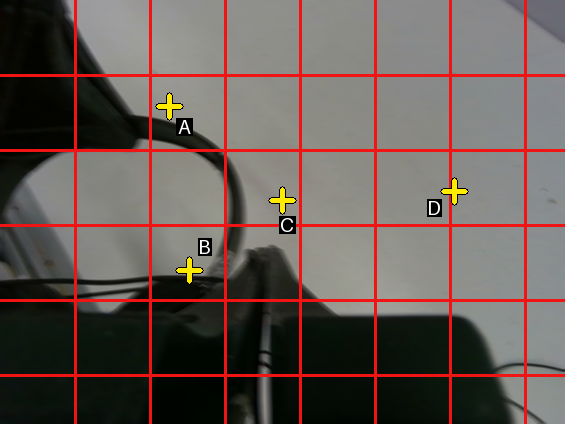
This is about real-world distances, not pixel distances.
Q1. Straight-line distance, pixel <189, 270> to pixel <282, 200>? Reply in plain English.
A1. I get 13.1 centimeters.

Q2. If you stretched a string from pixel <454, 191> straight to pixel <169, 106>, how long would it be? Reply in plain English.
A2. Looks like 37.2 centimeters.

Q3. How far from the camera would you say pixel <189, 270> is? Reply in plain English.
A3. It's about 37.5 centimeters away.

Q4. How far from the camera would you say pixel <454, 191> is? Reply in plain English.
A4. About 41.0 centimeters from the camera.

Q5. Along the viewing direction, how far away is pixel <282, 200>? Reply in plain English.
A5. Roughly 40.5 centimeters.

